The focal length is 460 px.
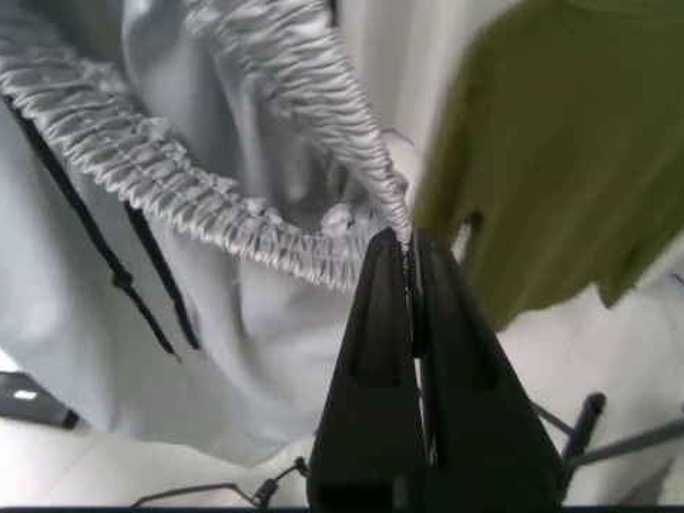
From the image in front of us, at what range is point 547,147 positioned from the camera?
1.469ft

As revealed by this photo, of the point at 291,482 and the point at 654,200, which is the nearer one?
the point at 654,200

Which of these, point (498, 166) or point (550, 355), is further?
point (550, 355)

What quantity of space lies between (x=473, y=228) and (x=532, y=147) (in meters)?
0.12

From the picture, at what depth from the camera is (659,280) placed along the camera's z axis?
1266mm

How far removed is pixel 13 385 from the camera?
103.5 cm

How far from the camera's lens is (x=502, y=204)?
495 mm

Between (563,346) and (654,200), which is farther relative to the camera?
(563,346)

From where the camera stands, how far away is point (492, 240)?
21.48 inches

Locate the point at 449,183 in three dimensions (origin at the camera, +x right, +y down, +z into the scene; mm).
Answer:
(108, -74, 457)

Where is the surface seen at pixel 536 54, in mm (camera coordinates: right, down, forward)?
(156, -162, 359)

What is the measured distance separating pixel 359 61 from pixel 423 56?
0.19 meters

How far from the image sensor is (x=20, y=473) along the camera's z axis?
983 millimetres

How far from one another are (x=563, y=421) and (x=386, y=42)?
1111mm

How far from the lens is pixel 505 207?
0.50 meters

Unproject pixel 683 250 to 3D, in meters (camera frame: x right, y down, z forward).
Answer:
(0.850, -0.016, 1.087)

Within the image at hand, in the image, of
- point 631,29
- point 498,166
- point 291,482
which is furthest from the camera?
point 291,482

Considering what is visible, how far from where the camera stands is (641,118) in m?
0.45

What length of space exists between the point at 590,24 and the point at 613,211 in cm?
31.8

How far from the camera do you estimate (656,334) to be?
1.19 metres

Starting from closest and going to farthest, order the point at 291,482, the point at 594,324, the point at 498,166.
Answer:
the point at 498,166 → the point at 291,482 → the point at 594,324

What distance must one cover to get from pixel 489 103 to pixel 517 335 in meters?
0.94

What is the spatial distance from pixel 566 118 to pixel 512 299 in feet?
1.14
